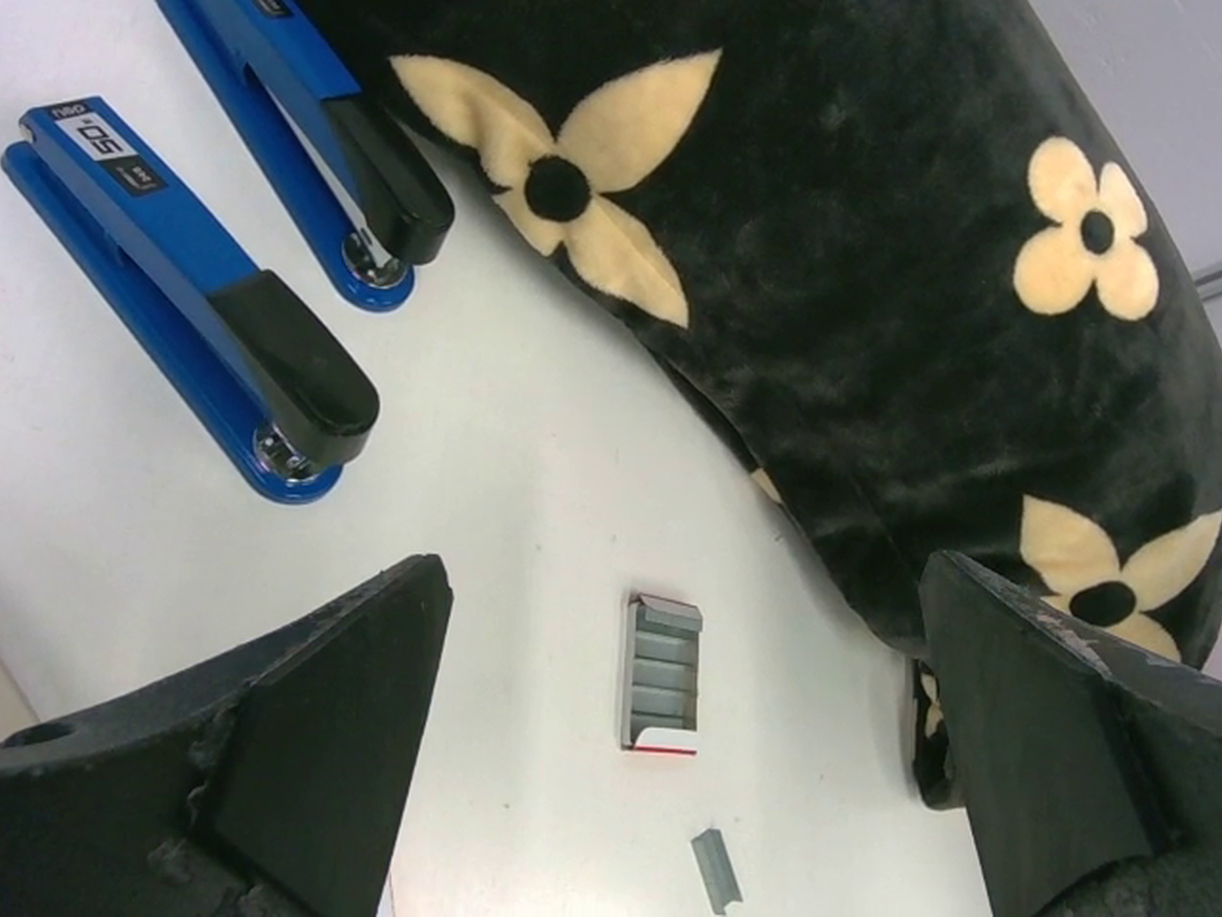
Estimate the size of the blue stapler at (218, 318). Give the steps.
True span ≈ 14.8 cm
Opposite edges: (48, 105), (339, 469)
Span in the image = √((339 − 48)² + (469 − 105)²) = 466 px
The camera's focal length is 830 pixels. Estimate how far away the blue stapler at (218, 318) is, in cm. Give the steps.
Distance = focal length × true span ÷ span in the image = 830 × 14.8 ÷ 466 = 26.4 cm
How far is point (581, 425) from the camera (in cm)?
41.6
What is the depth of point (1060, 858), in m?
0.093
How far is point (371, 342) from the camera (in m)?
0.352
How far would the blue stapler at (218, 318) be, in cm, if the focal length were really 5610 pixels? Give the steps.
Distance = focal length × true span ÷ span in the image = 5610 × 14.8 ÷ 466 = 178.2 cm
